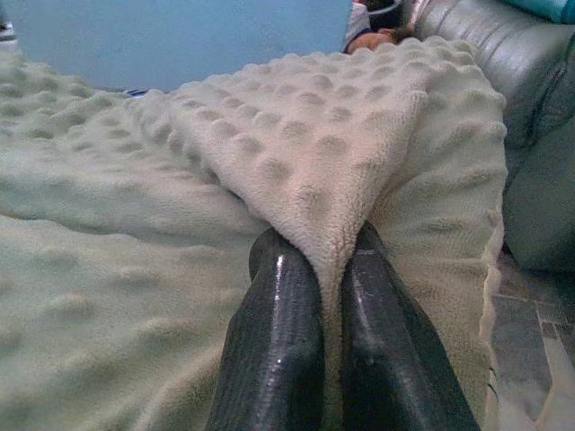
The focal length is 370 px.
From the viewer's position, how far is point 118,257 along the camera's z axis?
100 millimetres

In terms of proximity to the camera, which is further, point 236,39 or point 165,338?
point 236,39

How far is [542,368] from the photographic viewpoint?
65.8 centimetres

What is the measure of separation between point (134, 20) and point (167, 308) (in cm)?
36.2

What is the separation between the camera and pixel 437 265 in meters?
0.101

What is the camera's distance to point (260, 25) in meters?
0.344

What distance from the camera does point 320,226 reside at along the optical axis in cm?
7.5

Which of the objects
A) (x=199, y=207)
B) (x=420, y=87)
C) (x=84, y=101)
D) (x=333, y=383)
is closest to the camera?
(x=333, y=383)

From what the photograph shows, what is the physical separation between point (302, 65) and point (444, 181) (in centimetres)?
10.8

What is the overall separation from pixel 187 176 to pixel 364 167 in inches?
2.45

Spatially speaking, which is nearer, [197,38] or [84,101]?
[84,101]

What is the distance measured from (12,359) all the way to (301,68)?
16.4 cm

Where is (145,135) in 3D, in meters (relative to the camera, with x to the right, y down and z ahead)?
(-0.066, -0.037, 0.165)

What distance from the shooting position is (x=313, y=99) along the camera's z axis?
14.2 centimetres

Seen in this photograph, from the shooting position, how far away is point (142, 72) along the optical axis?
1.244ft

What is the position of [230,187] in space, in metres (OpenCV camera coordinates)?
(-0.017, -0.008, 0.107)

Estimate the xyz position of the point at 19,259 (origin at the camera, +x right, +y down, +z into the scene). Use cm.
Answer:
(-7.4, 1.2, 9.9)

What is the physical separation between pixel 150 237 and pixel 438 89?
0.120 metres

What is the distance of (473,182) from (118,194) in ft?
0.379

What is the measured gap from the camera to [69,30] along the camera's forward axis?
0.367 metres

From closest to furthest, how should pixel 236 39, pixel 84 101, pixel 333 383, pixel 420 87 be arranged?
pixel 333 383 < pixel 420 87 < pixel 84 101 < pixel 236 39

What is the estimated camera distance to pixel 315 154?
0.104 metres

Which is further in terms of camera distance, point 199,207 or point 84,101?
point 84,101
